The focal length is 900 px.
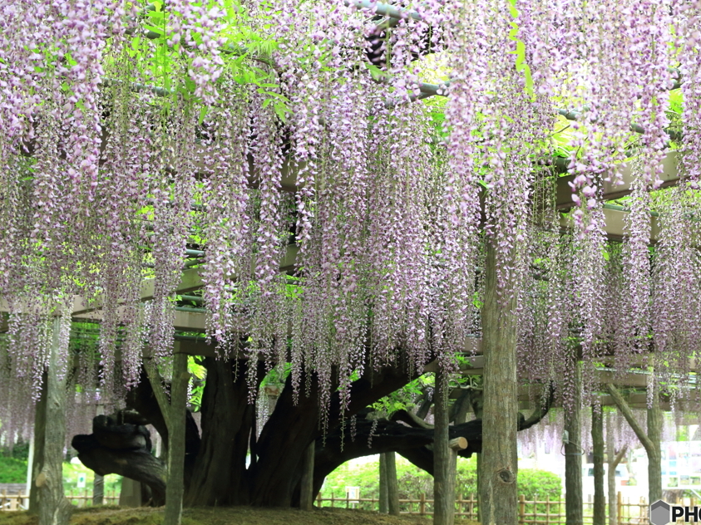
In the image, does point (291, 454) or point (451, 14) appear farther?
point (291, 454)

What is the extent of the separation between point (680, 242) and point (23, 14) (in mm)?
4025

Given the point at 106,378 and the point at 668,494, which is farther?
the point at 668,494

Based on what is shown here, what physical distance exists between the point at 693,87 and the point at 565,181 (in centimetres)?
200

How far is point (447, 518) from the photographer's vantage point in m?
9.31

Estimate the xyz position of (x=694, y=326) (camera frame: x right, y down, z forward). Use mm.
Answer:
(2669, 493, 6925)

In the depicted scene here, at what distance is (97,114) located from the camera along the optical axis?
350 centimetres

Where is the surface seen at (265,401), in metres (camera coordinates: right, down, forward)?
(-1.11, 1.83, 11.85)

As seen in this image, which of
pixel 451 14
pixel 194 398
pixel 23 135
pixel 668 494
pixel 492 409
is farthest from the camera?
pixel 668 494

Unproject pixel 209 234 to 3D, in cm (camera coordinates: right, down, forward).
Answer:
(-64, -13, 408)

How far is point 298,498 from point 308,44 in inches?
286

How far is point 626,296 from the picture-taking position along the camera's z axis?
6.99 metres

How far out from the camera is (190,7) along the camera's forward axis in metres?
3.01

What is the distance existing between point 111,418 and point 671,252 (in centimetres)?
749

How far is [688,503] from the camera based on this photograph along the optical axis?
22.3 metres

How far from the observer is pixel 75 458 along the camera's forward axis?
25258 millimetres

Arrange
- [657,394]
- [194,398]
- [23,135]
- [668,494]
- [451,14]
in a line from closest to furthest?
[451,14] → [23,135] → [657,394] → [194,398] → [668,494]

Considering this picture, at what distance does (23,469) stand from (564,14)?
21.2m

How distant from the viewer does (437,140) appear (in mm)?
4821

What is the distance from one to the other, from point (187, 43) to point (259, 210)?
2.45m

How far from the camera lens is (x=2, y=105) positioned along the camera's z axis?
10.7 feet

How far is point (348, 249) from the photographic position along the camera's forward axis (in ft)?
15.5

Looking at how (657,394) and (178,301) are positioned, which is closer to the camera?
(178,301)
